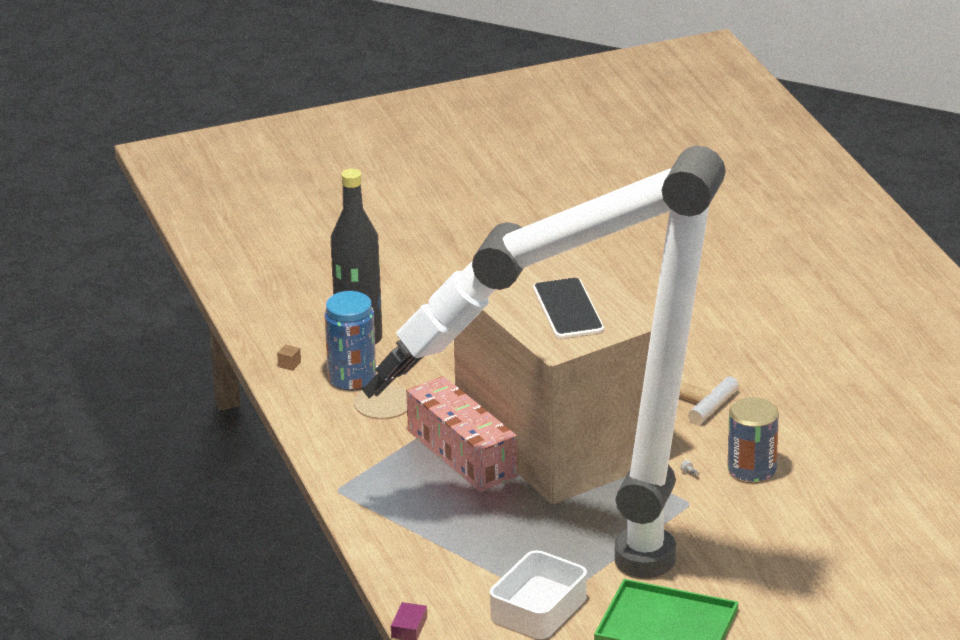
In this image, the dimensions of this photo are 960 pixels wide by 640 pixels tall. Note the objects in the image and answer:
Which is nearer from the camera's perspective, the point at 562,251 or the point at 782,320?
the point at 562,251

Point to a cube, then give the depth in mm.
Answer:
(289, 357), 4945 mm

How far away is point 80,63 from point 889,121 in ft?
6.244

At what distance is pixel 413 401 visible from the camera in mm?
4758

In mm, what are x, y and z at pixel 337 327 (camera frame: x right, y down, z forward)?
(-220, 12, 4842)

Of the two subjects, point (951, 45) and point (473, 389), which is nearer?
point (473, 389)

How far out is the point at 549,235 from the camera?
4.291 metres

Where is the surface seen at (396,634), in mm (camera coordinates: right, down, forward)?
(-117, 439, 4370)

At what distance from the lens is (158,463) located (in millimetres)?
5991

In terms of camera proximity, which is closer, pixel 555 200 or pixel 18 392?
pixel 555 200

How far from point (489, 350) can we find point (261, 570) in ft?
3.893

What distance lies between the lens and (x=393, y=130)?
5.616m

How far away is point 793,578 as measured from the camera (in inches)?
176.08

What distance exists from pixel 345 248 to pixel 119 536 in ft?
3.671

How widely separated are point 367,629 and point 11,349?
1200 mm

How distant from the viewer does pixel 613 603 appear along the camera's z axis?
14.473 ft

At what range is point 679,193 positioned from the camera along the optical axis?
13.536ft

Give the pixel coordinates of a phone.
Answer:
(568, 308)

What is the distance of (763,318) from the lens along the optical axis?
199.19 inches
